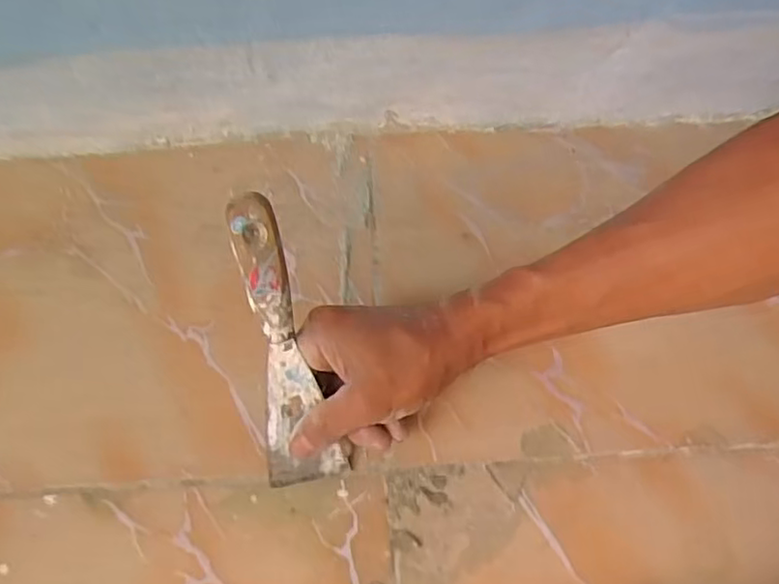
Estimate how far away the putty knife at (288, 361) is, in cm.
37.3
